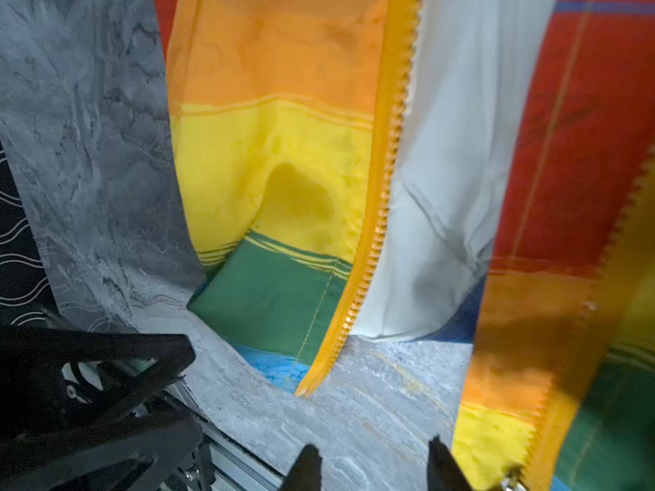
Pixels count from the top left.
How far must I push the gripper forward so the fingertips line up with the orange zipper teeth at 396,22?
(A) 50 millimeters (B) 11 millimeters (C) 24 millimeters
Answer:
(A)
